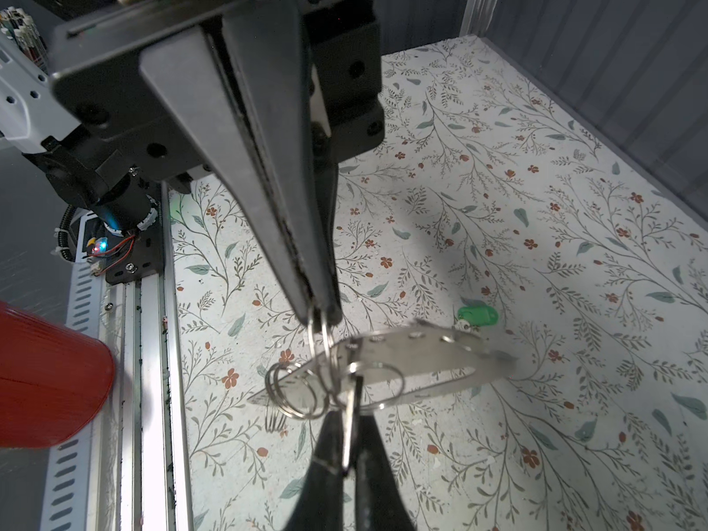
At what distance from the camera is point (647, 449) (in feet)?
0.976

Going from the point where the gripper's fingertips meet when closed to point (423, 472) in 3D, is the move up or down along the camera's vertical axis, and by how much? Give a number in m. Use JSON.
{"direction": "down", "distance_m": 0.138}

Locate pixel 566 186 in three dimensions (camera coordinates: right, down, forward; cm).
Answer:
(32.8, -11.5, 46.1)

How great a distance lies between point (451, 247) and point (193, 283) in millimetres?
349

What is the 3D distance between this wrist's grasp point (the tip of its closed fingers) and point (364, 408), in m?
0.233

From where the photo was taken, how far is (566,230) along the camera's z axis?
1.384 ft

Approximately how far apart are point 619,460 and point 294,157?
0.402 m

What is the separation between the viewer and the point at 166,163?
0.118 metres

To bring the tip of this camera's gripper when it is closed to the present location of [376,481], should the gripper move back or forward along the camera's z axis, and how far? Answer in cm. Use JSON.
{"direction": "back", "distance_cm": 2.8}

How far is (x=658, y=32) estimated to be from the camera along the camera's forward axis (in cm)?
43.3

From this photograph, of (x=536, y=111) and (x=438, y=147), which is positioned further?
(x=536, y=111)

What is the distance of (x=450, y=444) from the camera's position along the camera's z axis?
302 mm

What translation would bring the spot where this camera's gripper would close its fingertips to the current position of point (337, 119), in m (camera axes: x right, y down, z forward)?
(-0.005, -0.106, 0.028)

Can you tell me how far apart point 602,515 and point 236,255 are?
465 millimetres

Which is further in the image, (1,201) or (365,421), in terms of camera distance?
(1,201)

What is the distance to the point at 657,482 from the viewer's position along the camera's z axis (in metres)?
0.285

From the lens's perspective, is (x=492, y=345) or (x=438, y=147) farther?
(x=438, y=147)

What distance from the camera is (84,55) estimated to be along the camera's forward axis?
0.260ft

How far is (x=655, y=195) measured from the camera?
44.8cm

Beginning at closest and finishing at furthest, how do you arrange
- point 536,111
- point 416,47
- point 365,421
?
1. point 365,421
2. point 536,111
3. point 416,47

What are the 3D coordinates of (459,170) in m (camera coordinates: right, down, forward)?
(0.171, -0.144, 0.480)

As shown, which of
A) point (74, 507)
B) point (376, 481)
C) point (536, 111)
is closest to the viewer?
point (376, 481)

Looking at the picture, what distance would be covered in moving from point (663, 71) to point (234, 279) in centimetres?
68.4

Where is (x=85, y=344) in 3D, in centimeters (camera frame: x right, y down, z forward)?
(-28.4, 7.8, 31.4)

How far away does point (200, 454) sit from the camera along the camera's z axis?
0.984 ft

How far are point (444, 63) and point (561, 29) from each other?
214 mm

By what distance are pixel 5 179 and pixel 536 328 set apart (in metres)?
0.835
